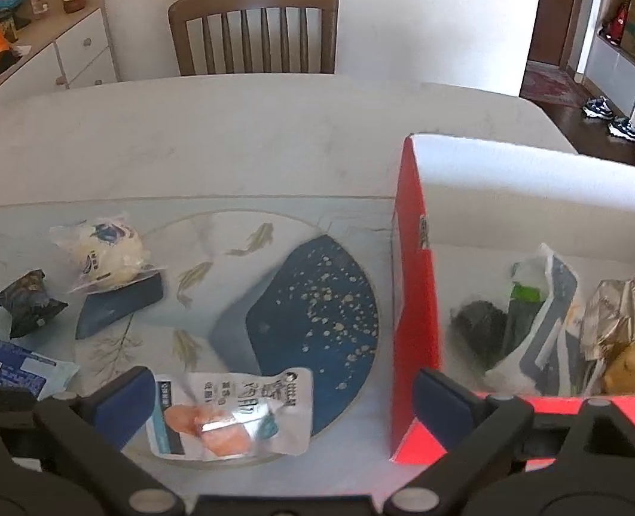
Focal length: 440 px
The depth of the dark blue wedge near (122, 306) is 13.7 inches.
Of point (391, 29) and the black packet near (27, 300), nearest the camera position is the black packet near (27, 300).
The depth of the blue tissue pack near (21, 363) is 11.2 inches.
